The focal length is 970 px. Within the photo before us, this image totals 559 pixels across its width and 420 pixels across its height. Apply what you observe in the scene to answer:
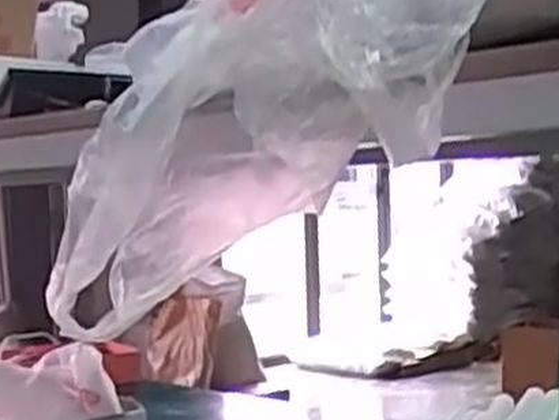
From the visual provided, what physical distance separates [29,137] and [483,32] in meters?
0.519

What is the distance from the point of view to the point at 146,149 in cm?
66.6

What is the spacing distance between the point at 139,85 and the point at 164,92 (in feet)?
0.074

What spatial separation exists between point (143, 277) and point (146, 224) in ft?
0.122

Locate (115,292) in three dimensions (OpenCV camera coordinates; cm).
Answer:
(-11.2, 5.6, 65.8)

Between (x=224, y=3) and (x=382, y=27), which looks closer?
(x=382, y=27)

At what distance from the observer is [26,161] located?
0.917 meters

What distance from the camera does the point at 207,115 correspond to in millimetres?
659

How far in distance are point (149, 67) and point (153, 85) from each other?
0.068 ft

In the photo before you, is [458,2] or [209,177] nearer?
[458,2]

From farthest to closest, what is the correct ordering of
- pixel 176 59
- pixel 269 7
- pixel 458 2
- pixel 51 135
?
pixel 51 135 → pixel 176 59 → pixel 269 7 → pixel 458 2

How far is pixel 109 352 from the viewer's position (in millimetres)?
1899

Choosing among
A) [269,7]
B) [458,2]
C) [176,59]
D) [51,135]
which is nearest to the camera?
[458,2]

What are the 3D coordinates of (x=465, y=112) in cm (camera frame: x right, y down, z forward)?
(9.3, -4.9, 49.1)

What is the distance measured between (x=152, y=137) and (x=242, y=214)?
3.45 inches

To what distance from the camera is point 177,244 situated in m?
0.664

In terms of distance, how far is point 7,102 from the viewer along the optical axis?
34.64 inches

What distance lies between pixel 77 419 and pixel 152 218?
439 millimetres

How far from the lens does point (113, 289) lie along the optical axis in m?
0.659

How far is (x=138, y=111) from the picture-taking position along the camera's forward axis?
2.170 ft

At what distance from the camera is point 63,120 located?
833 mm

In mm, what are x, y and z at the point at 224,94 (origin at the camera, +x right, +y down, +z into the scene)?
(-36, -75, 639)

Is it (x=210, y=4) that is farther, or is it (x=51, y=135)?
(x=51, y=135)
